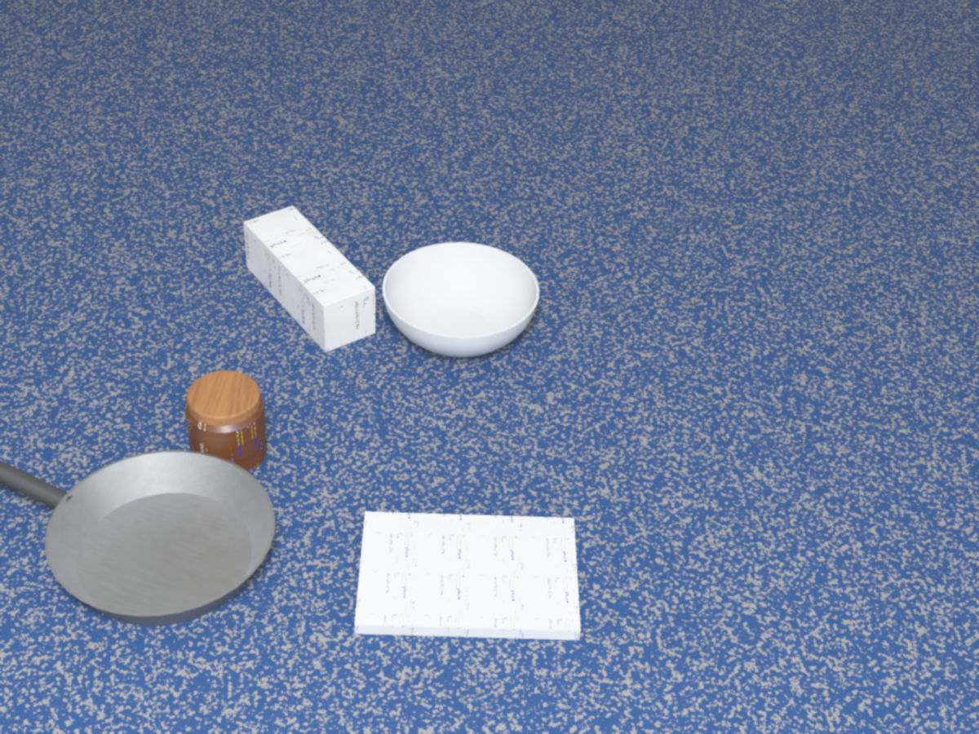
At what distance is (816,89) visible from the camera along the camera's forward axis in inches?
94.78

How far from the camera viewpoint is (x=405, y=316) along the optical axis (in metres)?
1.872

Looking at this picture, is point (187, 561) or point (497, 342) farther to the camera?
point (497, 342)

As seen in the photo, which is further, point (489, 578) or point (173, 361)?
point (173, 361)

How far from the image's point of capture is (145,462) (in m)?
1.621

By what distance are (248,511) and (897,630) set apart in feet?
2.339

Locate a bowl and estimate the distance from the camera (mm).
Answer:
[460, 298], 1920 mm

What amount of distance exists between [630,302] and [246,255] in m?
0.521

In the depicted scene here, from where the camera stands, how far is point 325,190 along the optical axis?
2.117 metres

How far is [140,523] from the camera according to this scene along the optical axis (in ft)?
5.234

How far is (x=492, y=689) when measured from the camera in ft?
4.760

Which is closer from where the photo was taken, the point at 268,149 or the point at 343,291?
the point at 343,291

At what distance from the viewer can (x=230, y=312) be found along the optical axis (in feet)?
6.203

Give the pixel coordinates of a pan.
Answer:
(154, 534)

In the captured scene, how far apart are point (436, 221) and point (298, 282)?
30.7 centimetres

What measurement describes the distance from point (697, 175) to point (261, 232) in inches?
27.18

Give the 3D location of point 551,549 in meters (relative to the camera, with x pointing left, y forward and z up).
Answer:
(-0.068, 1.577, -0.199)

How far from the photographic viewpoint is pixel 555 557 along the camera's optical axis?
156.9 centimetres

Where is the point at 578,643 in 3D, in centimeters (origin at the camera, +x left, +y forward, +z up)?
(-9.3, 150.0, -28.7)
